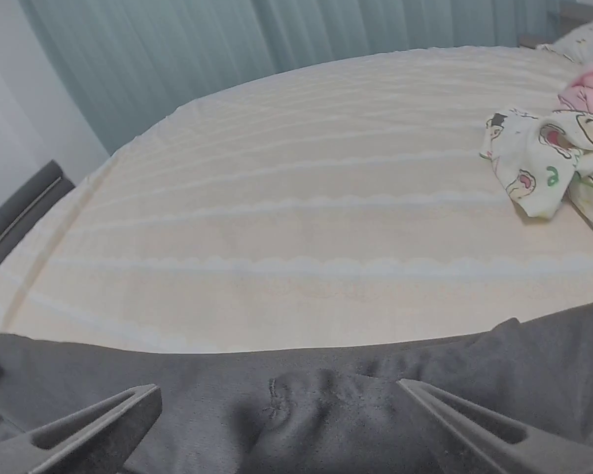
For this image, determine the depth of the surface at [383, 174].
Answer: about 25.2 cm
Depth to the surface at [382, 286], please.
Answer: about 16.1 cm
Tell me the distance from the camera to the surface at [312, 204].
Answer: about 24.3 cm
the depth at the surface at [386, 299]?
Answer: about 15.3 cm
